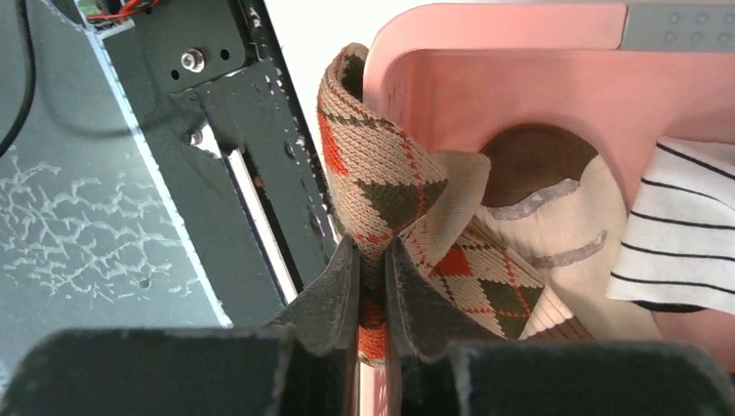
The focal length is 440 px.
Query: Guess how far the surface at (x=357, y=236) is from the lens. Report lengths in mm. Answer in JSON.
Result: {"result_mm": 124}
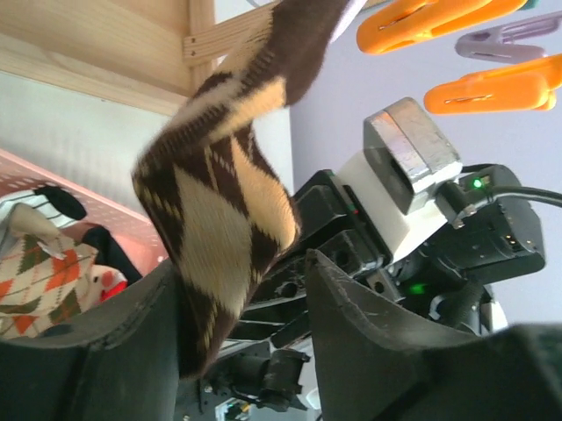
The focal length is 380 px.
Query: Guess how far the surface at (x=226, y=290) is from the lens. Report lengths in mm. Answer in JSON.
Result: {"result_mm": 119}
